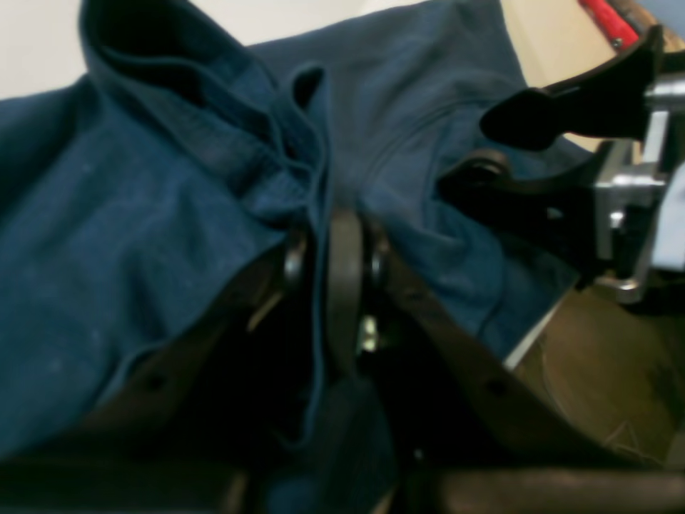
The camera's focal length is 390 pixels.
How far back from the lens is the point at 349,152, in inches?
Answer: About 8 inches.
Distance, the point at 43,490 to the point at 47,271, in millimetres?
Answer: About 116 millimetres.
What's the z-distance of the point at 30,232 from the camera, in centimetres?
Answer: About 13 centimetres.
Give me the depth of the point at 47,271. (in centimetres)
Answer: About 13 centimetres.
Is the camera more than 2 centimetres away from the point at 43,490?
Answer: Yep.
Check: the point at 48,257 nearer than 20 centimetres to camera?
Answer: Yep.
